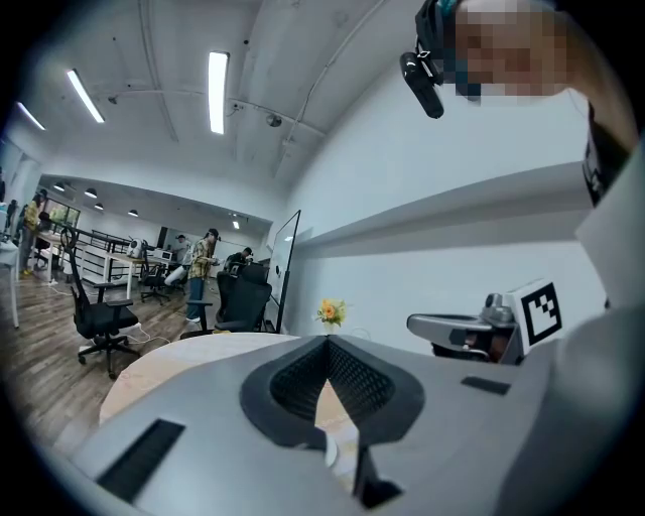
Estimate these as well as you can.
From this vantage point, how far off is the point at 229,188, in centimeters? Its depth is about 253.3 centimeters.
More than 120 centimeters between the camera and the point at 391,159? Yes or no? No.
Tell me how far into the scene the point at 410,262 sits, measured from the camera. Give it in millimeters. It's roughly 646 millimeters from the lens.
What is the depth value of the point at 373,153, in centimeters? It's roughly 80.5 centimeters from the lens.
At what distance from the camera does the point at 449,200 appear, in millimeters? 439 millimeters, roughly.
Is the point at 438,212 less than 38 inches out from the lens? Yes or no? Yes.
